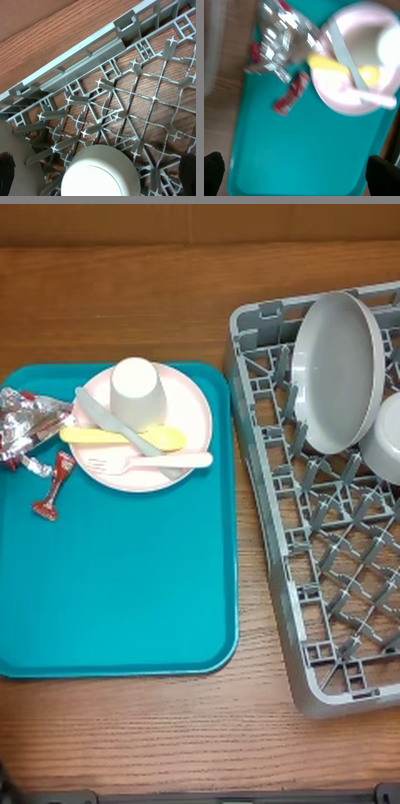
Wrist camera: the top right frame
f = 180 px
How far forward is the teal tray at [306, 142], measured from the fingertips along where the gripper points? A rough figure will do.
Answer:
8 inches forward.
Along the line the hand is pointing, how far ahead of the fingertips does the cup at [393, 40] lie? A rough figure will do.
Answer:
That'd be 7 inches.
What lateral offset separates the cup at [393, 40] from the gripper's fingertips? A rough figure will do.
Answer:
From here, 5 inches to the right.
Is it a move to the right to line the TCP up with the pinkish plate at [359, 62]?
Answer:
yes
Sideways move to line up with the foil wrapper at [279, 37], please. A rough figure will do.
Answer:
Best guess: 1 inch to the left.
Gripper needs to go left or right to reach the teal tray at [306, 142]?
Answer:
From what I can see, right.
